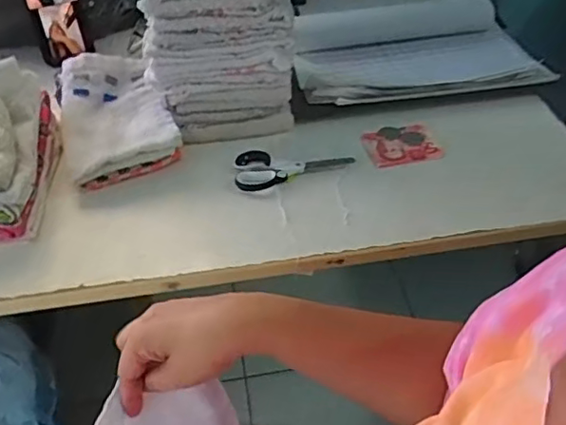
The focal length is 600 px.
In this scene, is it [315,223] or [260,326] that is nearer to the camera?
[260,326]

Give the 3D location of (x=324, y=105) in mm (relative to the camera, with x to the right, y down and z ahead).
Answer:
(52, -136, 762)

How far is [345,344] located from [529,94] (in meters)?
0.474

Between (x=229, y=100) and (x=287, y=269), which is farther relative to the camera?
(x=229, y=100)

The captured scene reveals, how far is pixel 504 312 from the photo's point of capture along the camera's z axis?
335 millimetres

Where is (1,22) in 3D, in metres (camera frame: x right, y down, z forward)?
(-0.422, -0.285, 0.891)

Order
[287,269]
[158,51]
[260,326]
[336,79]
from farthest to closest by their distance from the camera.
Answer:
1. [336,79]
2. [158,51]
3. [287,269]
4. [260,326]

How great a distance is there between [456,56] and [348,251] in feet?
1.282

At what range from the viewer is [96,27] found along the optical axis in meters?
0.935

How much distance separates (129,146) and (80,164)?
0.189 ft

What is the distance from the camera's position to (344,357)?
0.452 meters

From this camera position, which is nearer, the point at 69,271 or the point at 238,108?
the point at 69,271

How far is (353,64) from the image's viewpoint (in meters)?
0.850

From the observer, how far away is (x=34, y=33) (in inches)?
34.98

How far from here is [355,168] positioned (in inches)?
26.92

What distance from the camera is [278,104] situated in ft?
2.421

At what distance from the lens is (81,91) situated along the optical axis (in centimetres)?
76.3

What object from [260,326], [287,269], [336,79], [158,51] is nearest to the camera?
[260,326]

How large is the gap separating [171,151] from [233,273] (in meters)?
0.182

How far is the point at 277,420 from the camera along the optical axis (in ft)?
3.844

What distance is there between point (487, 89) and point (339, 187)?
0.257 meters

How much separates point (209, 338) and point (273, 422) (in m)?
0.799

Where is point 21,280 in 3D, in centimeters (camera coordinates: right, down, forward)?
(-28.2, 7.4, 64.2)
